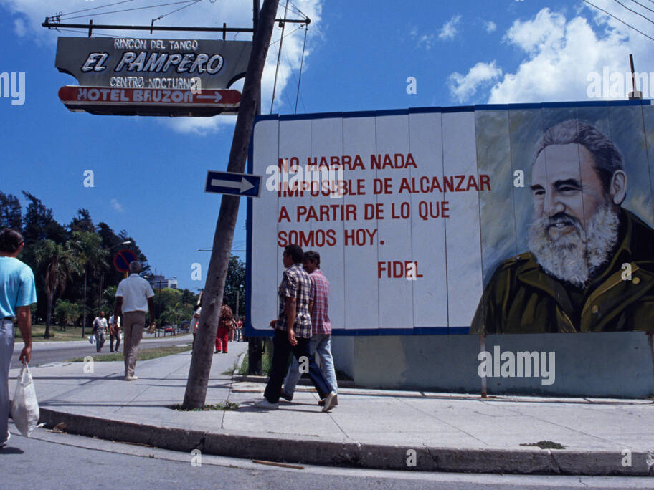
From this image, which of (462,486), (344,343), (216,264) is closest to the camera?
(462,486)

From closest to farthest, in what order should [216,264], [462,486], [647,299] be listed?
1. [462,486]
2. [216,264]
3. [647,299]

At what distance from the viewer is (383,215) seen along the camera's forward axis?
29.7 ft

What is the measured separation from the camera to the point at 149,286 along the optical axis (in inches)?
369

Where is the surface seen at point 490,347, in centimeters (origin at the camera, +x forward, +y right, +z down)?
(908, 239, 149)

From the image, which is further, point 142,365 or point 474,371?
point 142,365

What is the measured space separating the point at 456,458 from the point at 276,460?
4.56 feet

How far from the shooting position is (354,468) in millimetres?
4763

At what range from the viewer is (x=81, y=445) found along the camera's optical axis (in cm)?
505

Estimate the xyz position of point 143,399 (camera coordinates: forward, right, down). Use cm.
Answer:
(699, -212, 177)

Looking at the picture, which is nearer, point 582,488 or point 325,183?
point 582,488

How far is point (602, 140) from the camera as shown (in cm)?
912

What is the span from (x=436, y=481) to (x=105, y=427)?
2943 mm

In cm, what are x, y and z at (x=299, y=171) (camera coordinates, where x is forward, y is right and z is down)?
(923, -43, -113)

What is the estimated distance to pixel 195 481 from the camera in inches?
160

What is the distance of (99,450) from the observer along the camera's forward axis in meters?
4.88

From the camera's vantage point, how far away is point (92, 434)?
548 cm

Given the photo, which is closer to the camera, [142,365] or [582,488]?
[582,488]

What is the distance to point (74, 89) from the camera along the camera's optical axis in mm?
11778

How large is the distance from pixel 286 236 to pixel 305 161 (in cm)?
121

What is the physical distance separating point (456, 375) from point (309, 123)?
4384 millimetres

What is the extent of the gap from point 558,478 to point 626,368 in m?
5.13

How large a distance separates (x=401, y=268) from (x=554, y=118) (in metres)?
3.24
